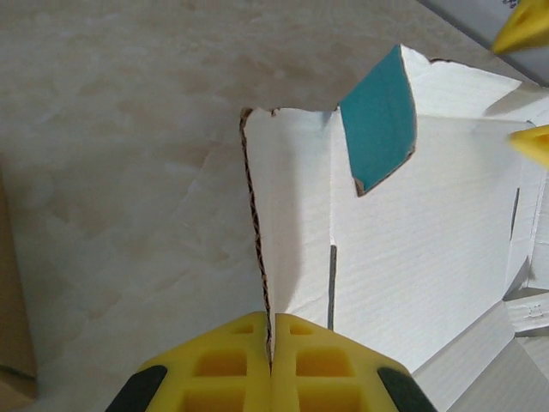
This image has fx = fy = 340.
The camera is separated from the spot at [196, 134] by 27.1 cm.
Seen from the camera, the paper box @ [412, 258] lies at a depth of 15.3 cm.
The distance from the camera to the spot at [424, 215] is 15.4 cm.
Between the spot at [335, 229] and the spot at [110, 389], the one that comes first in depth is the spot at [335, 229].
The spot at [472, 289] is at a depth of 20.5 cm.
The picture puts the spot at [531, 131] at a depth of 14.6 cm.
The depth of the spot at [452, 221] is 17.3 cm.
